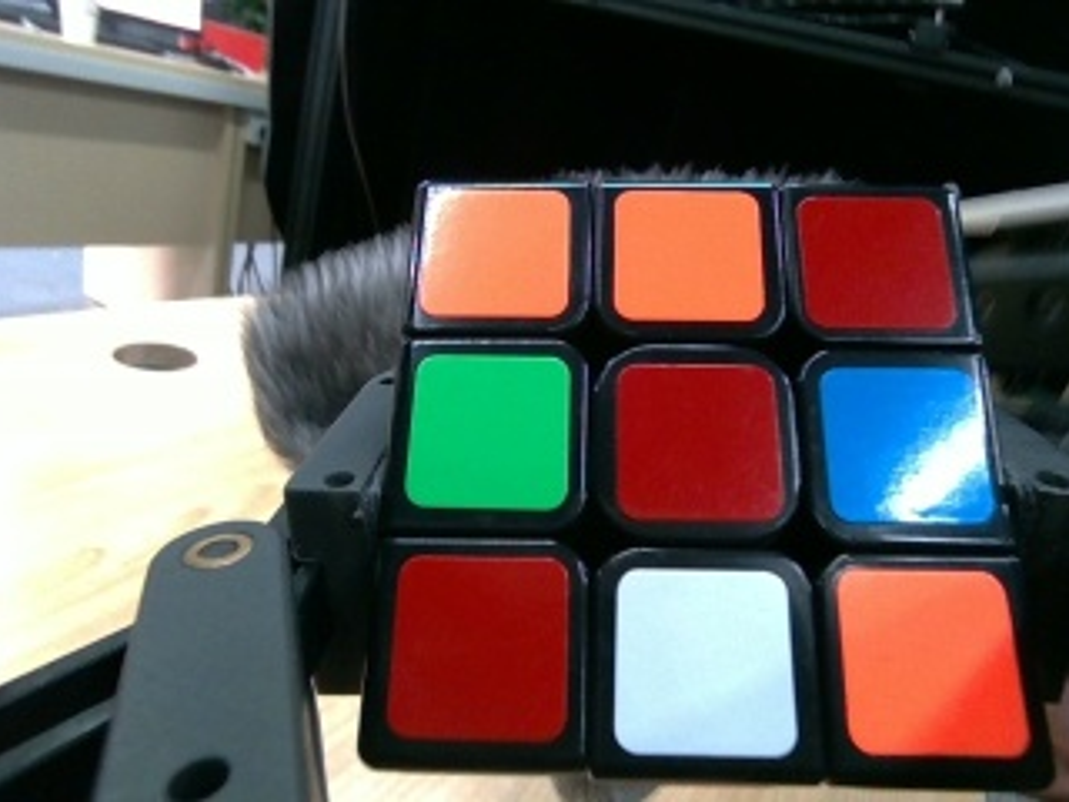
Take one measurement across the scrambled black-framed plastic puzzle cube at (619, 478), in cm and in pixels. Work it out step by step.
Physical size ≈ 6.4 cm
Edge pixels: (388, 473), (996, 488)
Size in the image = √((996 - 388)² + (488 - 473)²) = 608 px
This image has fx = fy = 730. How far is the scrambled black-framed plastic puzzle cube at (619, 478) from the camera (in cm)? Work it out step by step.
Distance = focal length × physical size / size in the image = 730 × 6.4 / 608 = 7.7 cm
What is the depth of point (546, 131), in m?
1.301
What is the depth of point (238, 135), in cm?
169.5
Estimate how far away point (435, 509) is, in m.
0.077
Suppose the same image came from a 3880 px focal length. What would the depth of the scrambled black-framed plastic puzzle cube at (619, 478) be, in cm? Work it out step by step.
Distance = focal length × physical size / size in the image = 3880 × 6.4 / 608 = 40.8 cm
